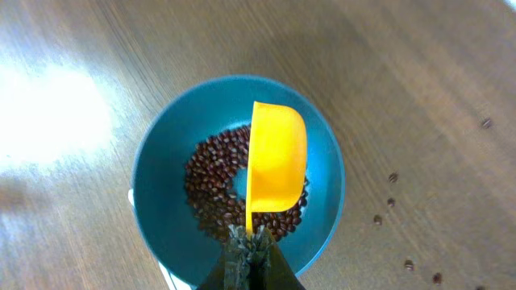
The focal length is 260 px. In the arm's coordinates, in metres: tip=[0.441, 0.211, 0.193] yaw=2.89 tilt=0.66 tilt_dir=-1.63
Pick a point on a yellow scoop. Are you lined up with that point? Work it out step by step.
Yellow scoop: pixel (276, 163)
Going straight down, the gripper lands at: (280, 216)
Gap right in the picture: about 0.006 m
Gap up in the picture: about 0.034 m
Picture right, in the arm's axes = (cos(yaw), sin(yaw)) = (cos(2.89), sin(2.89)) = (-0.969, 0.249)
Picture up, in the arm's axes = (-sin(yaw), cos(yaw)) = (-0.249, -0.969)
Move = gap right * picture right + gap up * picture up = 0.006 * (-0.969, 0.249) + 0.034 * (-0.249, -0.969) = (-0.014, -0.031) m
Target = tip + move = (0.441, 0.211) + (-0.014, -0.031) = (0.427, 0.180) m
Length of the move = sqrt((-0.014)^2 + (-0.031)^2) = 0.034 m
Lined up (within 0.02 m)? 0.034 >= 0.02, so no
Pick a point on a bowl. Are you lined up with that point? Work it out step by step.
Bowl: pixel (212, 109)
Going straight down, the gripper lands at: (280, 216)
Gap right in the picture: about -0.061 m
Gap up in the picture: about 0.100 m
Picture right, in the arm's axes = (cos(yaw), sin(yaw)) = (cos(2.89), sin(2.89)) = (-0.969, 0.249)
Picture up, in the arm's axes = (-sin(yaw), cos(yaw)) = (-0.249, -0.969)
Move = gap right * picture right + gap up * picture up = -0.061 * (-0.969, 0.249) + 0.100 * (-0.249, -0.969) = (0.034, -0.112) m
Target = tip + move = (0.441, 0.211) + (0.034, -0.112) = (0.475, 0.099) m
Length of the move = sqrt(0.034^2 + (-0.112)^2) = 0.117 m
Lined up (within 0.02 m)? 0.117 >= 0.02, so no
